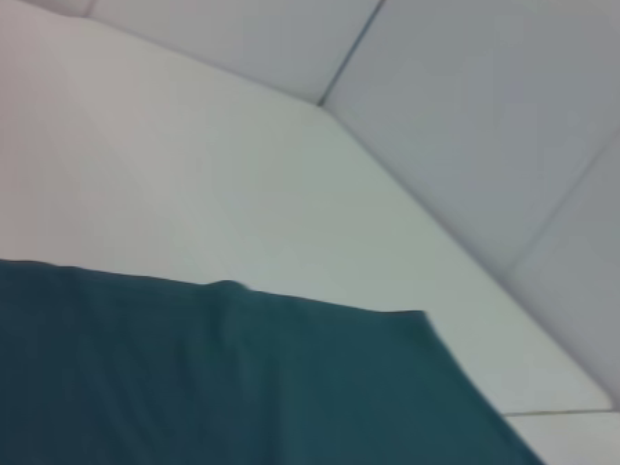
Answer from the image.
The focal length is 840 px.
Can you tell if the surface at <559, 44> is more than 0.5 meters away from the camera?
Yep
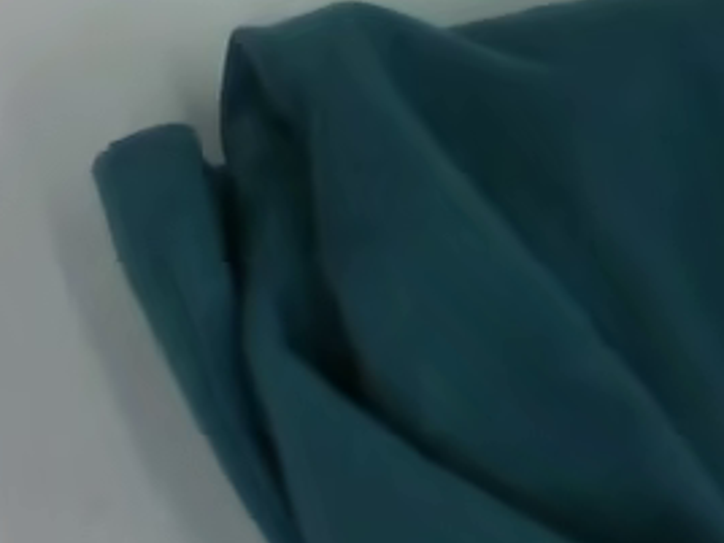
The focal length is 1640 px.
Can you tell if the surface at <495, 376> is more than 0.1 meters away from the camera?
Yep
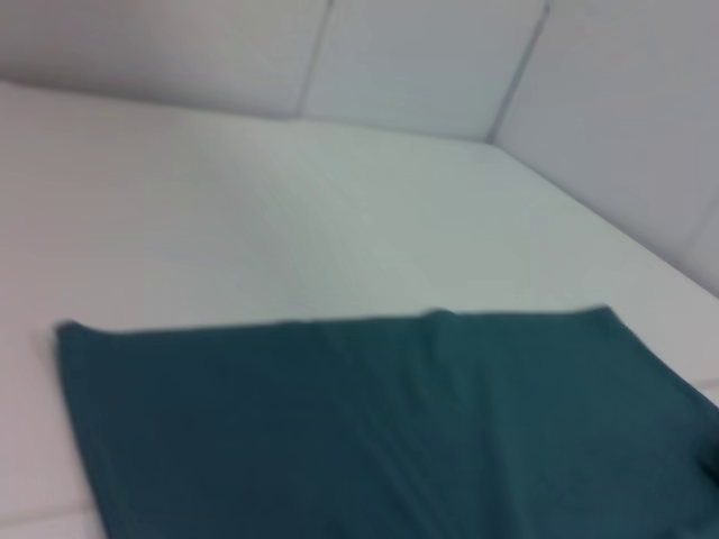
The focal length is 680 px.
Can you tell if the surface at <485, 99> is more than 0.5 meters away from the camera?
Yep
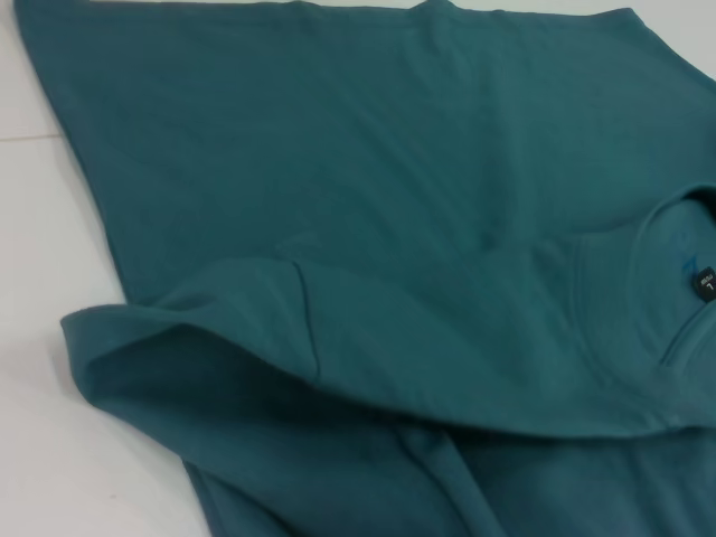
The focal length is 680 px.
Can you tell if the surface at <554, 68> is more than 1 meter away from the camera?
Nope
